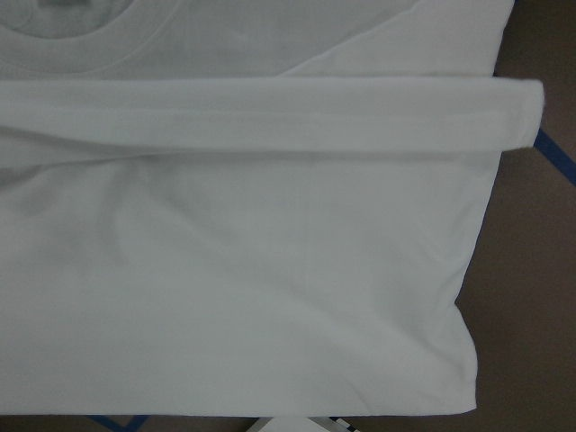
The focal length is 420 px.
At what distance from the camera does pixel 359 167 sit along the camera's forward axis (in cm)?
27.6

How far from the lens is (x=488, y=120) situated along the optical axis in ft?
0.868

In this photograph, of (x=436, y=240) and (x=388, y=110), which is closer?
(x=388, y=110)

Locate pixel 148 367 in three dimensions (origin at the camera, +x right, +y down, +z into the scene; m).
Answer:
(-0.109, 0.119, 0.325)

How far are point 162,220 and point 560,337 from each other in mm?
313

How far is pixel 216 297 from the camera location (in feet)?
1.007

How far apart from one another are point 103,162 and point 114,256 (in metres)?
0.069

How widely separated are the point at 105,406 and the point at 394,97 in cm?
32.2

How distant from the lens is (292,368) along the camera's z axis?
1.056 ft

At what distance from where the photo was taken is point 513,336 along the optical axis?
320 mm

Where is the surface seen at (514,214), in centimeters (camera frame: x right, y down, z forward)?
(15.5, 0.0, 28.7)

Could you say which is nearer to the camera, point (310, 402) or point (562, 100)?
point (562, 100)

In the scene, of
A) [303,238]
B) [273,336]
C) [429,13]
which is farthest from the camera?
[273,336]

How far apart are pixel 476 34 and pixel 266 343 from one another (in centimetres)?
25.2

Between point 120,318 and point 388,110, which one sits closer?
point 388,110

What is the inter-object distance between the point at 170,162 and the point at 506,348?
28.8cm

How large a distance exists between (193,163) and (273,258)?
86 mm

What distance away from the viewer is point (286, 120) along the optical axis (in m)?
0.263

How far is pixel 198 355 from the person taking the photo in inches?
12.66

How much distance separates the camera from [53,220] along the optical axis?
289 mm

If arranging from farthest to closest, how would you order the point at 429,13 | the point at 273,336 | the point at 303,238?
the point at 273,336
the point at 303,238
the point at 429,13

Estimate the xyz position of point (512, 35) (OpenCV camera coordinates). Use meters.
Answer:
(0.134, -0.108, 0.249)

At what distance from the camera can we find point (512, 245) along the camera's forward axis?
0.295 metres
